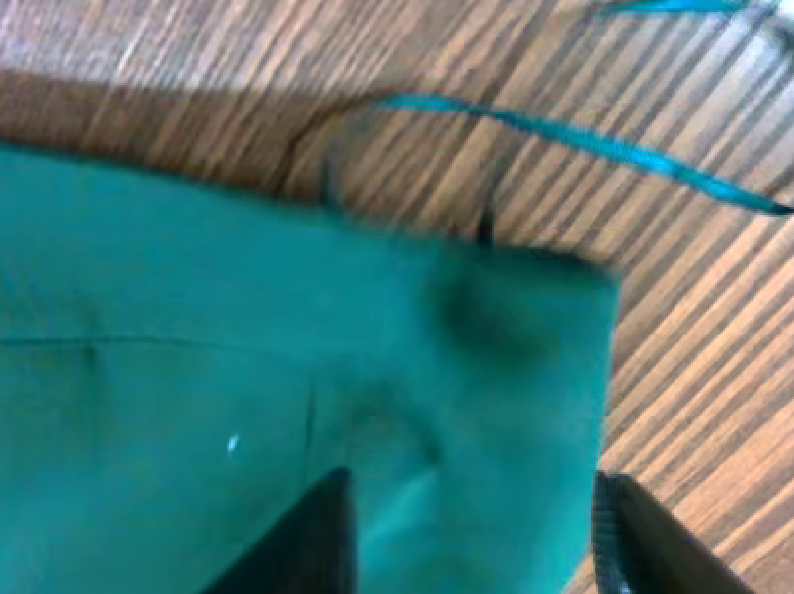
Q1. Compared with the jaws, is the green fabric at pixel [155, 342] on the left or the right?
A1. Hmm, left.

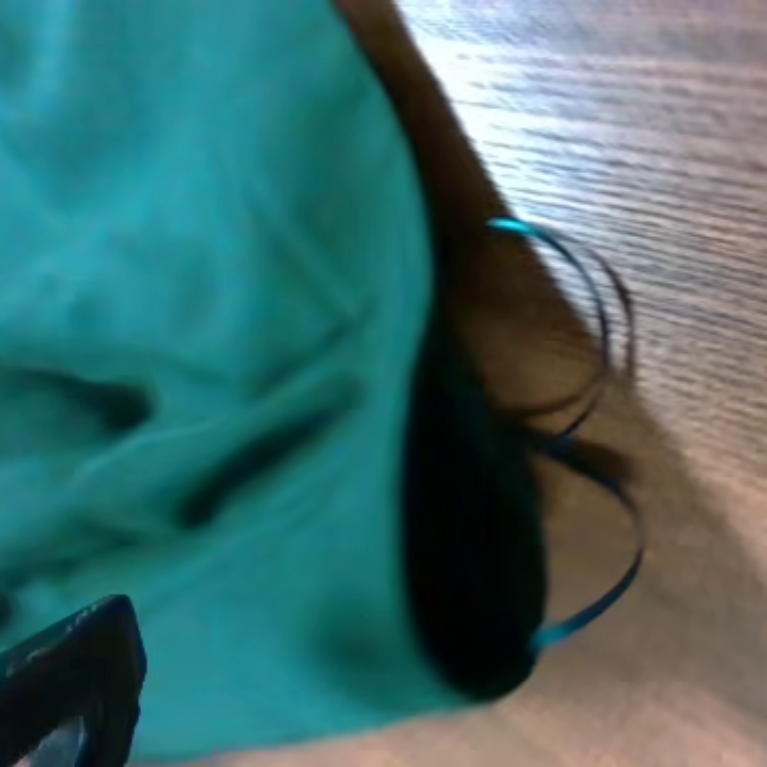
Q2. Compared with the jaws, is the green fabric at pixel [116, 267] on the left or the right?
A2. Hmm, left.

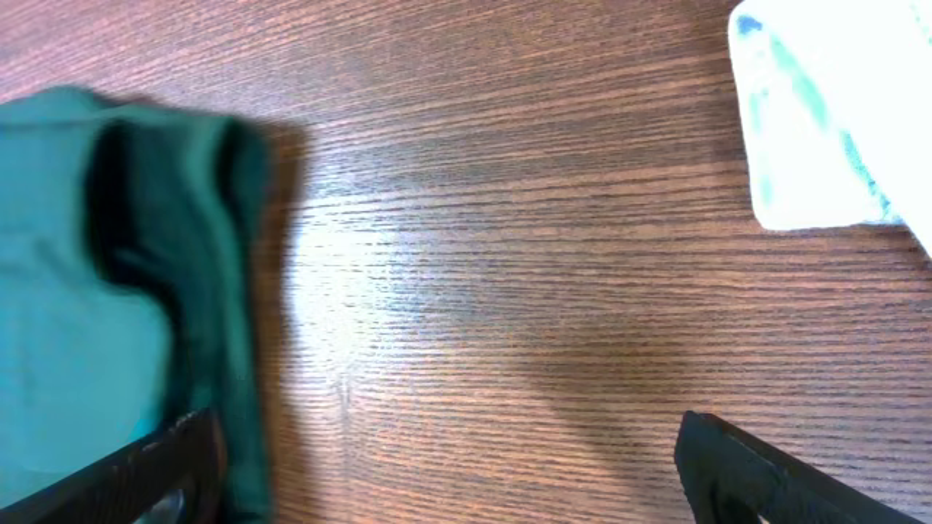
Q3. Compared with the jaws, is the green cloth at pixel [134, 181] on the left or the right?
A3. Hmm, left.

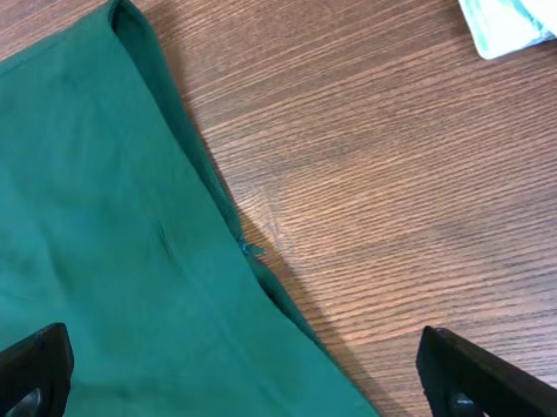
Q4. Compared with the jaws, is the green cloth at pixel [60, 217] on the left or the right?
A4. Hmm, left.

